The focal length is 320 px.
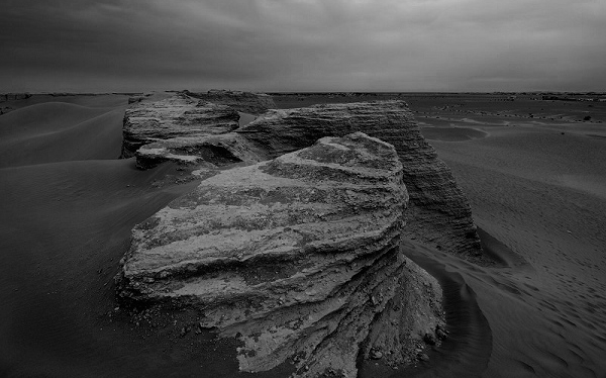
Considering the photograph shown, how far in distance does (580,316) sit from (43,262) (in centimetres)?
1054

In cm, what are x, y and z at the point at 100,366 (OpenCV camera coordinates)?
(-227, 199, 363)

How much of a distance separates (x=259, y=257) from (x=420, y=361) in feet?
9.51

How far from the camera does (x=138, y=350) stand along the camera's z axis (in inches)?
147

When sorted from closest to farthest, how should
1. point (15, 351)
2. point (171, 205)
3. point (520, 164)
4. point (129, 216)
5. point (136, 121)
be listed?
1. point (15, 351)
2. point (171, 205)
3. point (129, 216)
4. point (136, 121)
5. point (520, 164)

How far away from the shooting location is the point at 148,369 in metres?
3.58

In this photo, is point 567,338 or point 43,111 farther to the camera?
point 43,111

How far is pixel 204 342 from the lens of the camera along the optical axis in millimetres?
3809

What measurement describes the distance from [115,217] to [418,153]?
8.41 m

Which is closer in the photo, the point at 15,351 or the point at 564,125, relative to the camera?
the point at 15,351

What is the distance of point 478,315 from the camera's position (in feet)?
19.7

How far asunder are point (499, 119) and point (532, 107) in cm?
3012

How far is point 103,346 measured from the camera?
12.6ft

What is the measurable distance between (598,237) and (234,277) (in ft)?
48.8

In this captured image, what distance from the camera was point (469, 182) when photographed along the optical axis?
17797mm

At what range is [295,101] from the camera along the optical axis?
71.7m

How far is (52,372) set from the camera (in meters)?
3.62

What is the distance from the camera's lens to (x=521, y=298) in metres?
7.15

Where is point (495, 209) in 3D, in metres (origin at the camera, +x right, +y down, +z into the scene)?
(8.54, 0.92, 14.38)

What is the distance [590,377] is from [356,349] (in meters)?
3.96

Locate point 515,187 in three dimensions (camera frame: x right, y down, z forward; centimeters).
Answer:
(1143, -8, 1742)

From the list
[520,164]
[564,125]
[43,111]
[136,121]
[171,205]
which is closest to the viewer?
[171,205]
